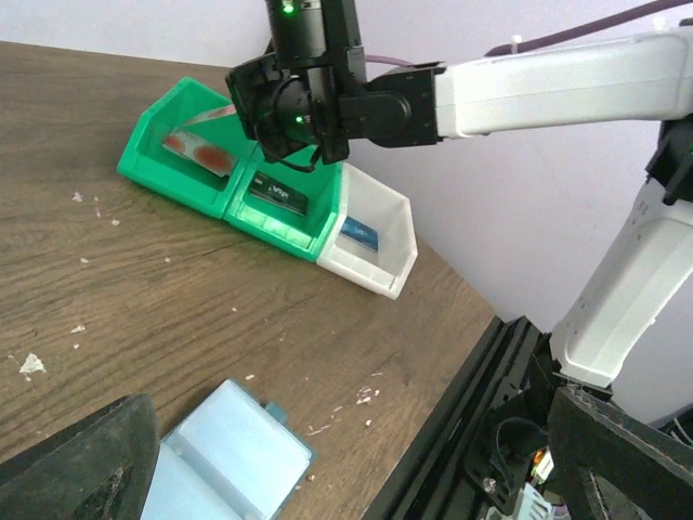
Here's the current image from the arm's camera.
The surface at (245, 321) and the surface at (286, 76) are 25 cm apart.
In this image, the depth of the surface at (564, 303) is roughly 74 cm.
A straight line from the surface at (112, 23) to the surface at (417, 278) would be 60 cm long.
